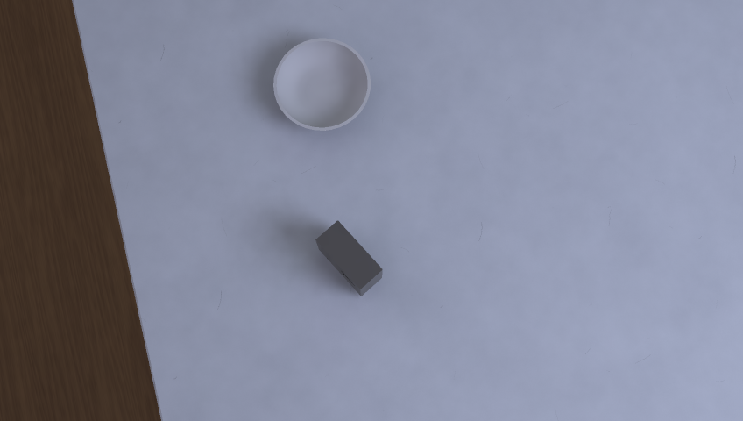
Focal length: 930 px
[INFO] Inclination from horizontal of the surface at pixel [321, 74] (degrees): 0
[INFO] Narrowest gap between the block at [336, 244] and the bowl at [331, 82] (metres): 0.09
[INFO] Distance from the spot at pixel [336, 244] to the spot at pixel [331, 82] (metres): 0.18
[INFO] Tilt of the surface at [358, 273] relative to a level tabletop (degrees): 0
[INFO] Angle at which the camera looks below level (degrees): 78
